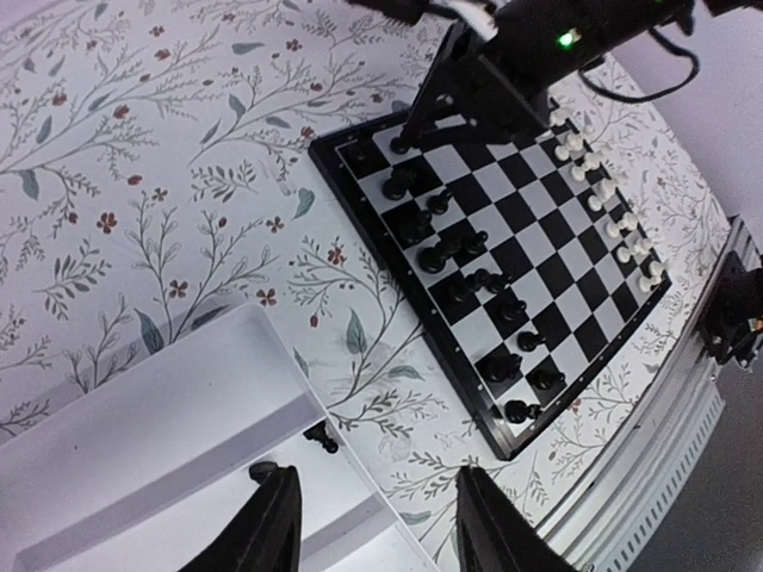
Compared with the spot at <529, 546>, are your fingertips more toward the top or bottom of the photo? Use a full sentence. The fingertips are closer to the top edge than the spot at <529, 546>.
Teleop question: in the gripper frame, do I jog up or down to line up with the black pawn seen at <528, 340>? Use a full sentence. To aim directly at the black pawn seen at <528, 340>, the end effector must shift, in its own frame, down.
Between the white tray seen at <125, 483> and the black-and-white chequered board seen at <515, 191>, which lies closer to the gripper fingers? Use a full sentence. The jaws are nearer to one of the white tray and the black-and-white chequered board, namely the white tray.
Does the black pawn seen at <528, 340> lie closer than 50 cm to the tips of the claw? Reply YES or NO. YES
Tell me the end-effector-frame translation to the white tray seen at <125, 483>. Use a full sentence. In the end effector's own frame, reaching the white tray seen at <125, 483> takes a move of 16.3 cm to the left, 11.9 cm down and 6.6 cm forward.
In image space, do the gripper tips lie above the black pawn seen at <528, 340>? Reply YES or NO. NO.
